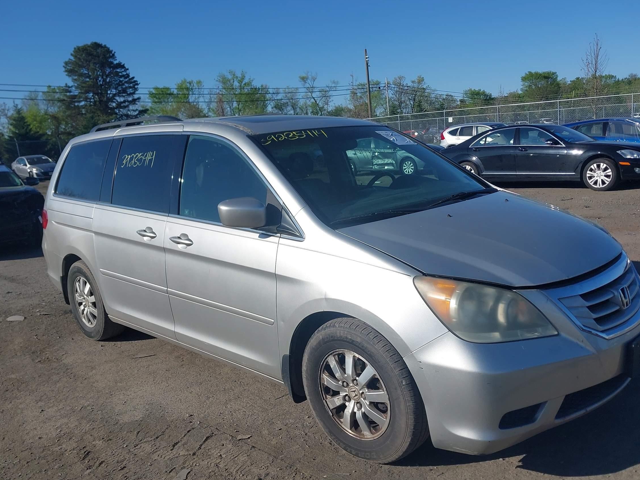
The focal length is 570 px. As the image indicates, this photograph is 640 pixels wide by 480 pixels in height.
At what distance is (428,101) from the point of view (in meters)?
56.9

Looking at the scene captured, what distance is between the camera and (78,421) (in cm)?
384

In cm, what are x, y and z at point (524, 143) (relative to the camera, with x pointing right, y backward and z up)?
(478, -1354, 226)

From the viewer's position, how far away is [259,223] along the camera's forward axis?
330 cm

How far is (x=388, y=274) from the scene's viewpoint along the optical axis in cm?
283

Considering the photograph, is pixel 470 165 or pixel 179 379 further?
pixel 470 165

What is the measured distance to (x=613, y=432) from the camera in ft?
10.4

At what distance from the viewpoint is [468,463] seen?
3.04m

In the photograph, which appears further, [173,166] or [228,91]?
[228,91]

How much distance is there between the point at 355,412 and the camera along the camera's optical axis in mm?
3052

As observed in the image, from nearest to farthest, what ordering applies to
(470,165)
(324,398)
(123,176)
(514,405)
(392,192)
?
1. (514,405)
2. (324,398)
3. (392,192)
4. (123,176)
5. (470,165)

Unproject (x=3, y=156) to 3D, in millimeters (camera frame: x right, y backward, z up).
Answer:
(-25267, -45598, 6693)

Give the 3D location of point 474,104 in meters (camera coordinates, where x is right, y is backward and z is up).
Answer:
(13.08, -48.87, 11.45)

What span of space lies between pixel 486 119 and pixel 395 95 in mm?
26937

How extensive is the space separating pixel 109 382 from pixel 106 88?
72040 mm

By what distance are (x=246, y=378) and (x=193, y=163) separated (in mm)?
1642

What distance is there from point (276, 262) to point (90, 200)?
250 cm

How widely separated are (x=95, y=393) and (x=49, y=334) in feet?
5.69

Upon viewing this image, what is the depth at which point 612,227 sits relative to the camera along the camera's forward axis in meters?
8.53

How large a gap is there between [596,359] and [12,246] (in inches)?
422

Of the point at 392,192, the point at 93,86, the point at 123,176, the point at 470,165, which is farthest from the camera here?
the point at 93,86

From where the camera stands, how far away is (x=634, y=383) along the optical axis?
3659 mm

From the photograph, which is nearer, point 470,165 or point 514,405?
point 514,405
